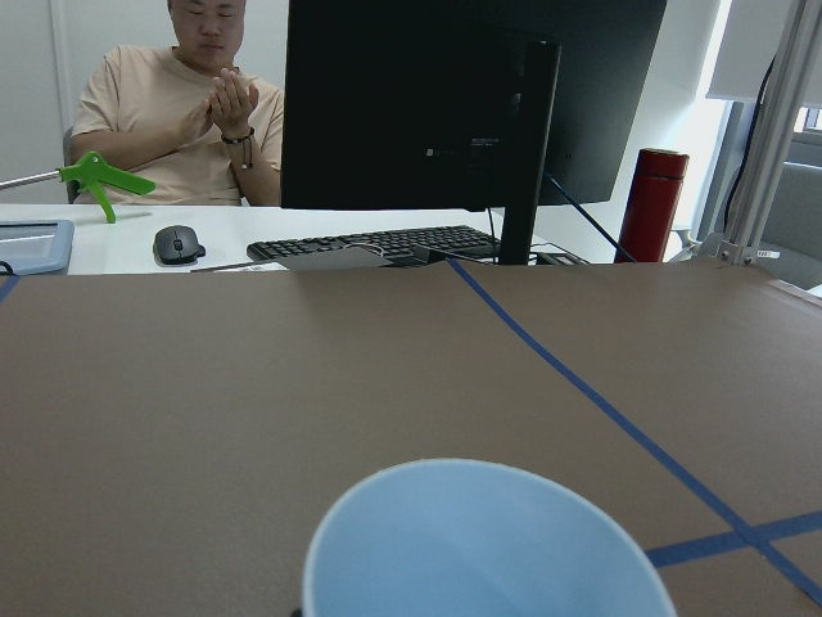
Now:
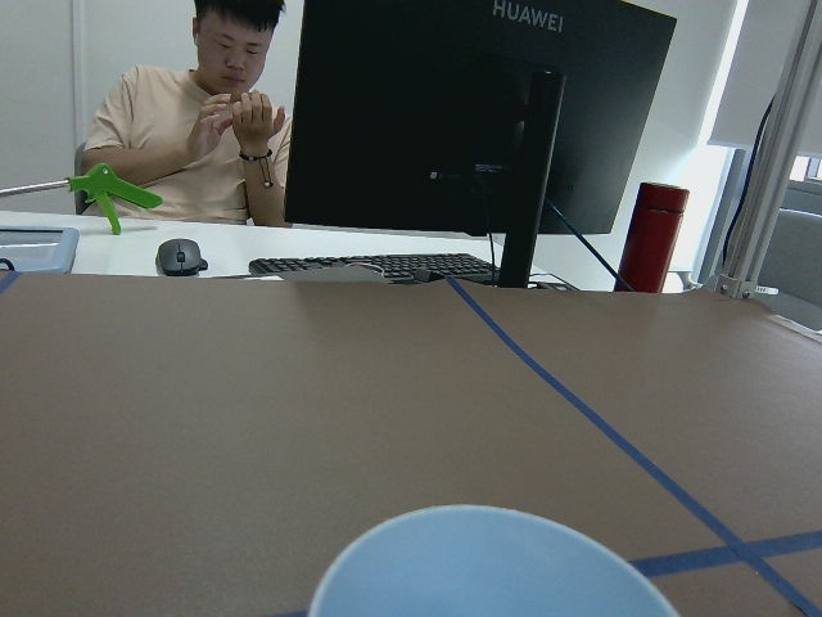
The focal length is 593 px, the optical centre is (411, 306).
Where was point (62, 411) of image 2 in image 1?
[73, 425]
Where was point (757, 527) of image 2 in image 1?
[763, 510]
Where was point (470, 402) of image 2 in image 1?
[477, 393]
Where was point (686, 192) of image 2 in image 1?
[686, 157]
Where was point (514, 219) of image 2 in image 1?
[513, 197]
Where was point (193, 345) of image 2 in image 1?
[197, 346]
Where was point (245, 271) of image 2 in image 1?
[244, 257]
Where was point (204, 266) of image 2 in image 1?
[202, 252]
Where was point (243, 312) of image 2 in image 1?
[245, 308]
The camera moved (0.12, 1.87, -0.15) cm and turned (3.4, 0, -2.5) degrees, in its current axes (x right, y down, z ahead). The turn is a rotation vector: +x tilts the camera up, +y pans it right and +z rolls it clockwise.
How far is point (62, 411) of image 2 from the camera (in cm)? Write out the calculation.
Same point in image 1: (73, 425)
Lens distortion: small
Corrected for the turn = (73, 425) rotated by (-3.4, 0, 2.5) degrees = (63, 447)
Disparity in y = 447 - 411 = 36 px
Pixels from centre = 447 - 306 = 141 px
Depth = (focal length × move down - pixels from centre × move ahead) / disparity = (593 × 1.87 - 141 × (-0.15)) / 36 = (1108.91 - (-21.15)) / 36 = 1130.06 / 36 = 31.4 cm
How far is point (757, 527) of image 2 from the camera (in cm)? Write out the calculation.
Same point in image 1: (763, 510)
Lens distortion: small
Corrected for the turn = (763, 510) rotated by (-3.4, 0, 2.5) degrees = (761, 566)
Disparity in y = 566 - 527 = 39 px
Pixels from centre = 566 - 306 = 260 px
Depth = (focal length × move down - pixels from centre × move ahead) / disparity = (593 × 1.87 - 260 × (-0.15)) / 39 = (1108.91 - (-39)) / 39 = 1147.91 / 39 = 29.4 cm
